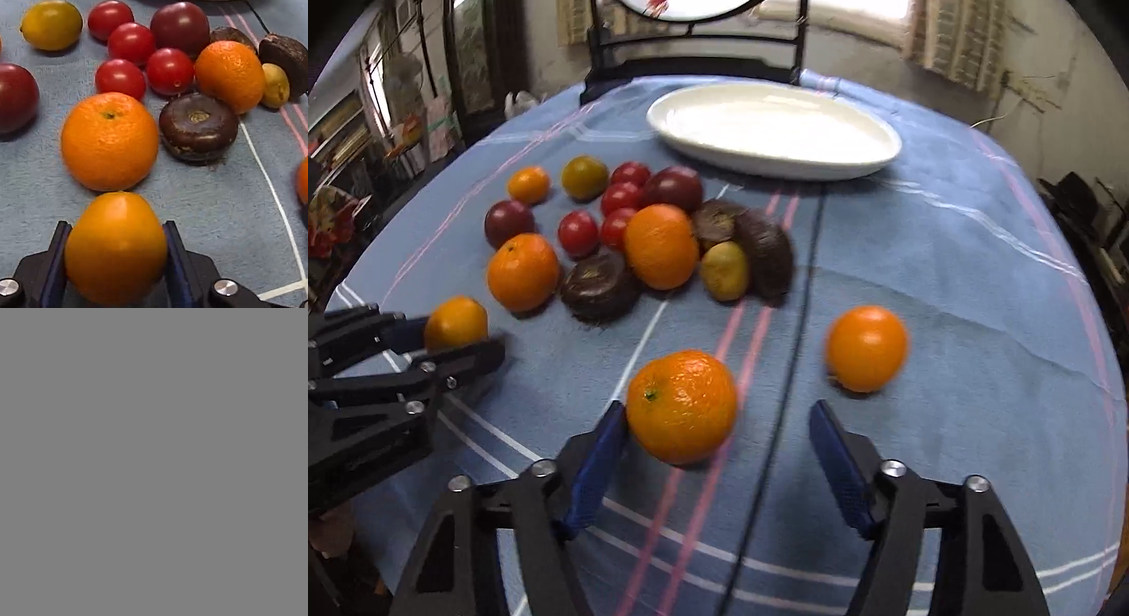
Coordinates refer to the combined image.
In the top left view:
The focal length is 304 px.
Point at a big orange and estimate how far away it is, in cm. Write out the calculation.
Location: (109, 140)
Endpoints: (60, 149), (159, 135)
Size in the image = sqrt((159 - 60)^2 + (149 - 135)^2) = 100 px
Actual size: about 4.4 cm
Depth = focal length * actual size / size in the image = 304 * 4.4 / 100 = 13.4 cm
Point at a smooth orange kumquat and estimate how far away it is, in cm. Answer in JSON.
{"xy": [115, 248], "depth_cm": 9.2}
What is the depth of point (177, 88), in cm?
17.2
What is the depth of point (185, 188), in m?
0.15
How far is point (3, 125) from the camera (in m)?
0.15
